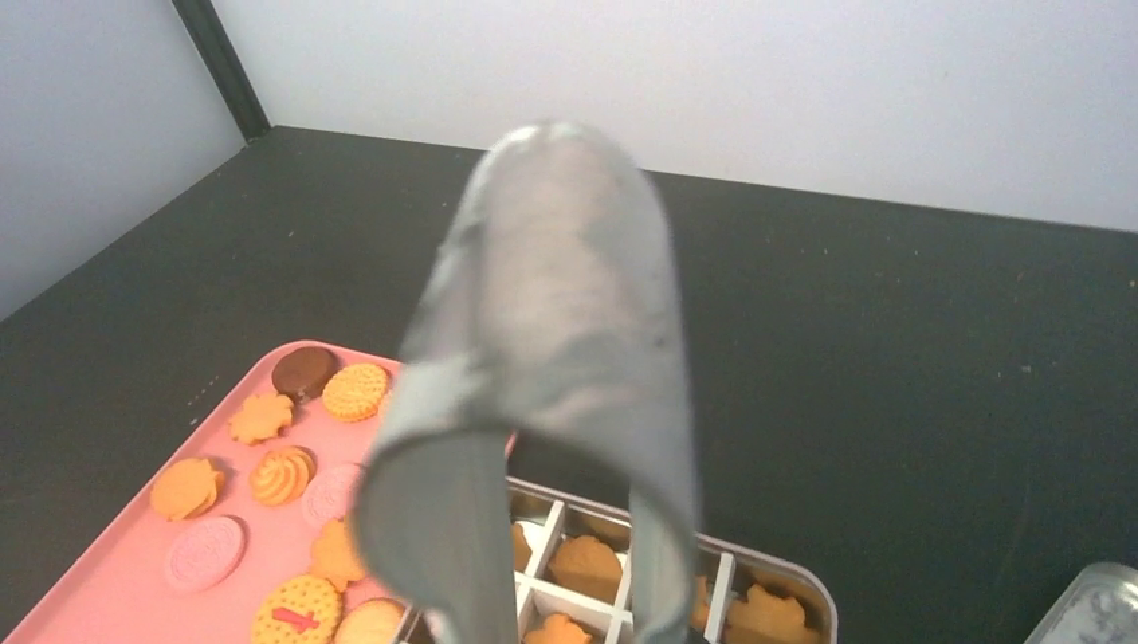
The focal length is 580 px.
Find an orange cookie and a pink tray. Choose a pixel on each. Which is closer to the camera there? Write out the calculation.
Orange cookie: at (353, 389), depth ≈ 41.5 cm
Pink tray: at (112, 604), depth ≈ 33.2 cm
Depths: 33.2 < 41.5
Answer: pink tray
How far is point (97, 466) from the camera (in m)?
0.405
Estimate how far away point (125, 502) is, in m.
0.382
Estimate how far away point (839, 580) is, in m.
0.308
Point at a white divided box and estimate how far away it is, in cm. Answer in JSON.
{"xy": [554, 517], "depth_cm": 29.5}
